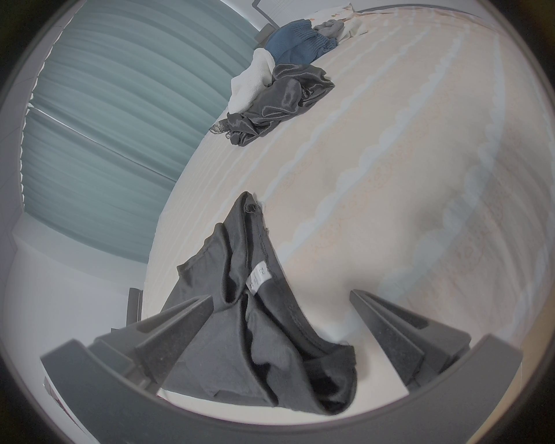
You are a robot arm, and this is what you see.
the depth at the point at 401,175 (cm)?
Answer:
8.3cm
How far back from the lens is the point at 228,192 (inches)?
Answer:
10.0in
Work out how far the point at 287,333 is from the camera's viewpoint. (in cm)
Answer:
8.9cm
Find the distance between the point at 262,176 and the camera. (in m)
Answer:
0.199m
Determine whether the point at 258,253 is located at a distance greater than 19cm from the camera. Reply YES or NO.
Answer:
NO
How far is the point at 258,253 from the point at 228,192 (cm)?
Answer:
15.1cm
